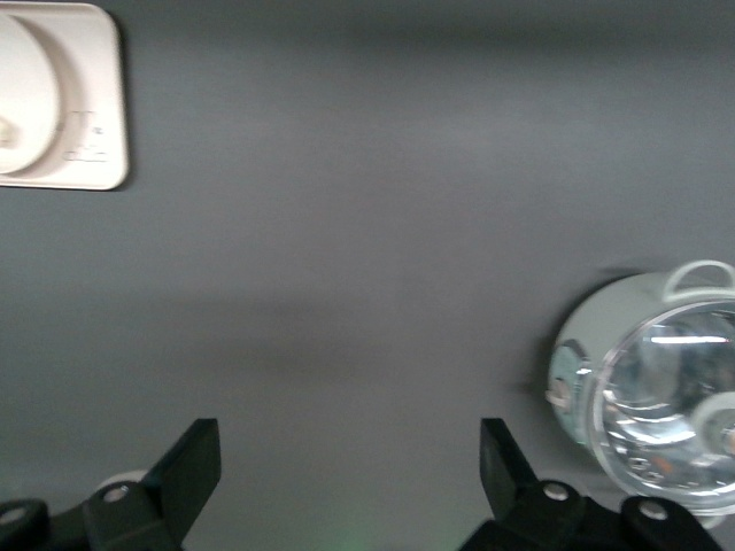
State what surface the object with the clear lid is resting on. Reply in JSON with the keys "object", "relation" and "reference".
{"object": "object with the clear lid", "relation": "on", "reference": "grey surface"}
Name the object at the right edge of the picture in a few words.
a small pot with a transparent lid
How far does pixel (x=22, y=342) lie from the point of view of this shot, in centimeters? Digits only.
63.7
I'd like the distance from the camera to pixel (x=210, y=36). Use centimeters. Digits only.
53.8
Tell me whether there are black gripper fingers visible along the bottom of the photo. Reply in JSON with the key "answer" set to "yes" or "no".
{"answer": "yes"}
